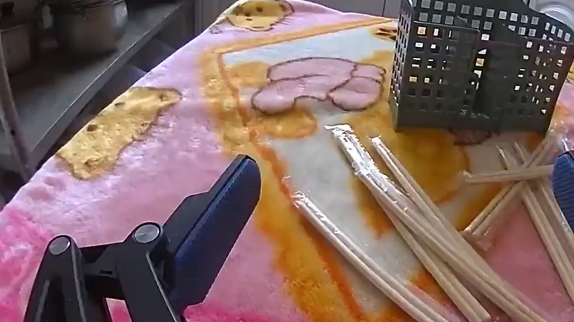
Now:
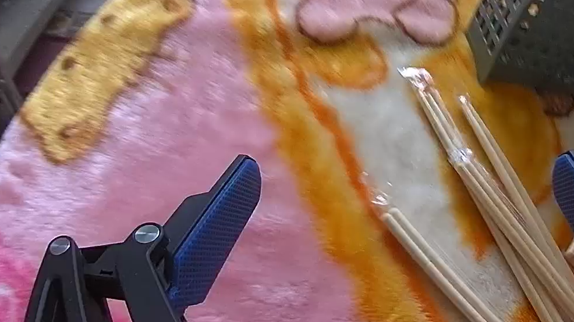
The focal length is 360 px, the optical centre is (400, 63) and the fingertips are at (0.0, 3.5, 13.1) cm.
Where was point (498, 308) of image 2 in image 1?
[395, 273]
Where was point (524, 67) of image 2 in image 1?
[428, 111]
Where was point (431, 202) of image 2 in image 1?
[341, 201]
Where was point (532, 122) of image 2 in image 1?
[440, 151]
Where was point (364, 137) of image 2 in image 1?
[294, 165]
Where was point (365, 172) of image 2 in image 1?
[291, 184]
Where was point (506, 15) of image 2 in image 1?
[400, 74]
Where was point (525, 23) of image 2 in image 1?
[413, 76]
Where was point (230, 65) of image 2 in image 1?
[204, 129]
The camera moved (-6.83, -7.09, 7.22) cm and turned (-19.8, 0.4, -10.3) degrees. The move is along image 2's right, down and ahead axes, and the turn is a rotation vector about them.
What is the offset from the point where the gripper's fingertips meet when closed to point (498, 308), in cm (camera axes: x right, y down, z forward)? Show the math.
Same point in image 1: (395, 273)
Lens distortion: too large to triangulate
Depth by eye ~ 14.2 cm
Right of the camera ~ 4.8 cm
Down from the camera ~ 12.1 cm
Offset = (right, down, depth) - fingertips = (4.8, 12.1, 14.2) - (0.0, 3.5, 13.1) = (4.8, 8.6, 1.1) cm
Between the fingers? no
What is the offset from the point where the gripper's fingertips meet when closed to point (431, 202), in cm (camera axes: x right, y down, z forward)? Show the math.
Same point in image 1: (341, 201)
Lens distortion: small
Corrected for the turn = (341, 201) rotated by (19.8, -0.4, 10.3) degrees = (331, 59)
Disparity in y = 59 - 202 = -143 px
Pixels from centre = 59 - 63 = -4 px
Depth = (focal length * move down - pixels from centre * move ahead) / disparity = (360 * (-7.09) - (-4) * 7.22) / (-143) = (-2552.4 - (-28.88)) / (-143) = -2523.52 / (-143) = 17.6 cm
Right of the camera ~ 1.6 cm
Down from the camera ~ 7.2 cm
Offset = (right, down, depth) - fingertips = (1.6, 7.2, 17.6) - (0.0, 3.5, 13.1) = (1.6, 3.7, 4.5) cm
Between the fingers? no
